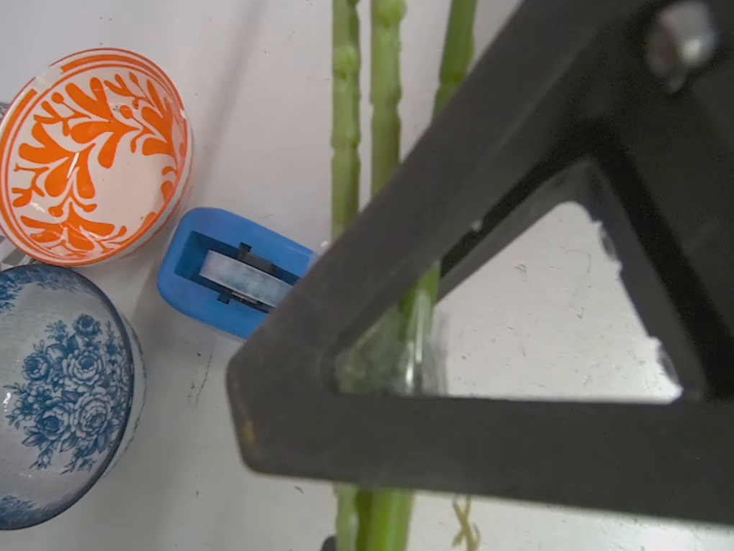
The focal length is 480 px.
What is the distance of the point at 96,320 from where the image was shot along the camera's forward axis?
262 millimetres

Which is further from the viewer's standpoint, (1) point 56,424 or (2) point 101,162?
(2) point 101,162

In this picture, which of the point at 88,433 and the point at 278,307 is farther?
the point at 88,433

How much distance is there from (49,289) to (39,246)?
0.024m

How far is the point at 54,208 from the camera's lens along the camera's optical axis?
0.875ft

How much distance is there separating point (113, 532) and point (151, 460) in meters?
0.042

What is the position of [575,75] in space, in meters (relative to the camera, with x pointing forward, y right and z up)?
(0.049, 0.020, 0.018)

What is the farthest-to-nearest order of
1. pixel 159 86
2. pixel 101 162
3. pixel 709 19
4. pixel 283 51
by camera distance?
1. pixel 283 51
2. pixel 101 162
3. pixel 159 86
4. pixel 709 19

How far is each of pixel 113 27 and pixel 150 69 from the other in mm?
121

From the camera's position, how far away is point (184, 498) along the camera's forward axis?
26.2 centimetres

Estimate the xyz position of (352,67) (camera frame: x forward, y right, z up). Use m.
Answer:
(0.078, -0.002, 0.031)

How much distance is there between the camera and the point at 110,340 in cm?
26.2

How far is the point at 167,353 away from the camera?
0.919 feet

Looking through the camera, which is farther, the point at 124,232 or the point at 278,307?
the point at 124,232

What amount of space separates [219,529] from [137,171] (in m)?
0.200

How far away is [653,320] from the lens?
0.235 ft

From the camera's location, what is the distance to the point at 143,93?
0.271 metres

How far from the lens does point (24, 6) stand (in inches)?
13.65

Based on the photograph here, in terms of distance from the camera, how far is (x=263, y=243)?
9.66 inches

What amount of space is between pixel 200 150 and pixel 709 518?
1.021 feet

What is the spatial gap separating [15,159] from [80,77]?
0.058 meters

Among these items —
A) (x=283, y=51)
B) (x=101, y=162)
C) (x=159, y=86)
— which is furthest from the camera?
(x=283, y=51)

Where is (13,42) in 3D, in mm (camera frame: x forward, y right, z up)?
(342, -262, 161)
